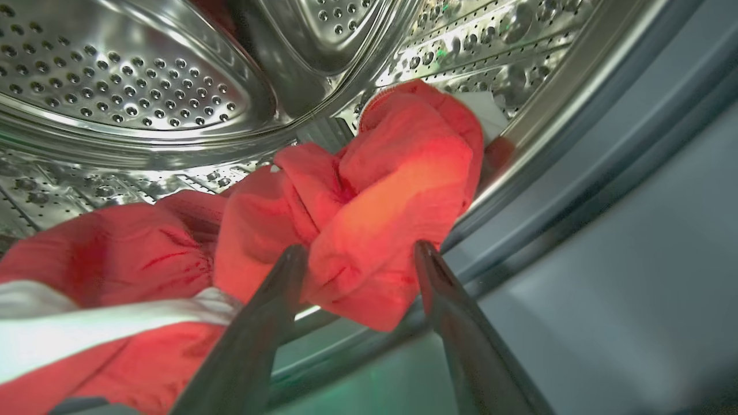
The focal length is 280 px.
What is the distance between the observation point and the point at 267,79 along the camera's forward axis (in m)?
0.296

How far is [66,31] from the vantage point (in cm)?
19.9

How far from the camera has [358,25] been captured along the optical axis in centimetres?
27.7

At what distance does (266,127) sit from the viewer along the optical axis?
0.329 meters
